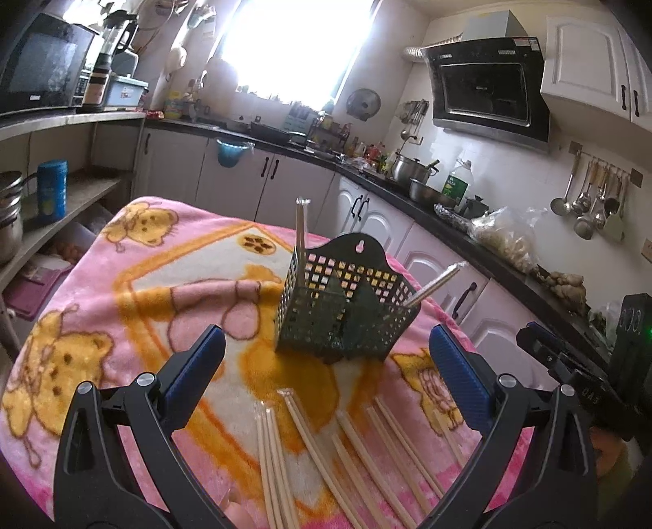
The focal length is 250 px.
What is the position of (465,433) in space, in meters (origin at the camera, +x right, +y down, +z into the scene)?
(0.203, 0.254, 0.256)

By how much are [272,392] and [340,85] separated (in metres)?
2.229

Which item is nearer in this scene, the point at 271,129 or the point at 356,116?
the point at 271,129

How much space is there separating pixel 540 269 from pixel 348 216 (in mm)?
1021

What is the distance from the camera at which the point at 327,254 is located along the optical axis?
33.8 cm

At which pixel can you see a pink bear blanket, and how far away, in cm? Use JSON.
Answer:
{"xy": [122, 293], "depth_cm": 26.0}

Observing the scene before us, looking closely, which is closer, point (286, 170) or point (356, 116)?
point (286, 170)

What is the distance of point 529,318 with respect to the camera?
45.4 cm

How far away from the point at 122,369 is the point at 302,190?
147.8 cm

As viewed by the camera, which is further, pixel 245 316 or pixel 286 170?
pixel 286 170

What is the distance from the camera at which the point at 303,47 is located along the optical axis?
1544 millimetres

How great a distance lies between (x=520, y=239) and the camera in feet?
1.934

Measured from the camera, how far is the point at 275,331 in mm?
332

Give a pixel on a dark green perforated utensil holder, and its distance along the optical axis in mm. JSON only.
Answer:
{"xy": [346, 309], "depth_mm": 299}

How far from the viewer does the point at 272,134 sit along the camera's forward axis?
1.459 meters

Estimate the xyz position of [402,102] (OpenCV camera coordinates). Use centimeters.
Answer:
(69.2, -140.9, 185.6)

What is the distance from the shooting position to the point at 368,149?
1.864 metres

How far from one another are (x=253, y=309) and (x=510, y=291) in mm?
602

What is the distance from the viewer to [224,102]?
59.77 inches
